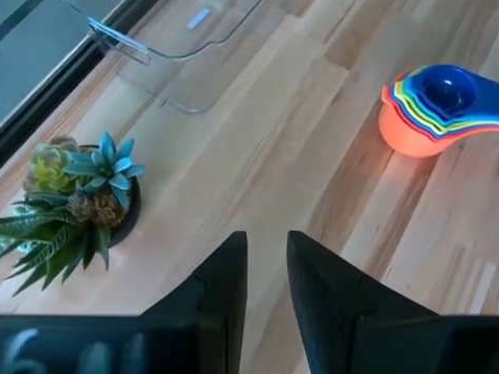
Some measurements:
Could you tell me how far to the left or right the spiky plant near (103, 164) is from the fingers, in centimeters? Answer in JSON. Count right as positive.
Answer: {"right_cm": -12.0}
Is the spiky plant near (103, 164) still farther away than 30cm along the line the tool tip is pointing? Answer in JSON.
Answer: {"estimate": false}
